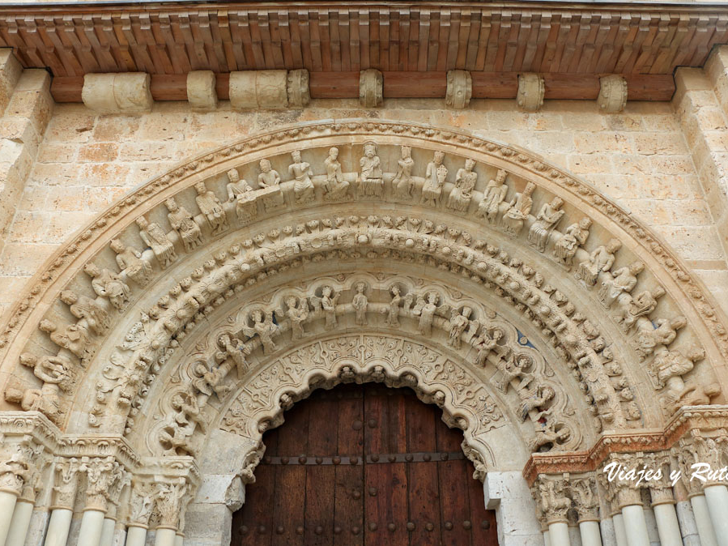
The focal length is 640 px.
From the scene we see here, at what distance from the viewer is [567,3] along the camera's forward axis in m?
4.31

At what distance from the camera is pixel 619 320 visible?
13.5 ft

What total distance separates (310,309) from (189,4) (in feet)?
7.59

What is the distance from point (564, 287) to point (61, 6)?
3.95 metres

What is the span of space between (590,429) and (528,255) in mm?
1256

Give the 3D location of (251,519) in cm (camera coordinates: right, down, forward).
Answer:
(-78, 172, 444)

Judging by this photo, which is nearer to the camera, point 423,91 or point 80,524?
point 80,524

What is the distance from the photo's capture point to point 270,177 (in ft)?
15.1

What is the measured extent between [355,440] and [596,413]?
1.73m

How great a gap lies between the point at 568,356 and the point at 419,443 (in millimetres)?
1267

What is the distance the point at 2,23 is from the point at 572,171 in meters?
4.12

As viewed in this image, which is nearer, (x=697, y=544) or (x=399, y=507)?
(x=697, y=544)

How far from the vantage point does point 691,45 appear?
14.7ft

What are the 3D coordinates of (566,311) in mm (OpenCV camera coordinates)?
(1376, 261, 4297)

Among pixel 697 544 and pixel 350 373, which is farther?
pixel 350 373

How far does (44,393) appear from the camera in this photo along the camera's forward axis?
12.4 ft

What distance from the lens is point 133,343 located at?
4.21 m

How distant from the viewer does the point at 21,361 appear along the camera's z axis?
3808 mm

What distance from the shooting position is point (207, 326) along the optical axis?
464 centimetres

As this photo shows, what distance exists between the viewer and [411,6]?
4.32 metres

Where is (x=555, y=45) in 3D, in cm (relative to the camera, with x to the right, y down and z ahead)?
(137, -163, 452)
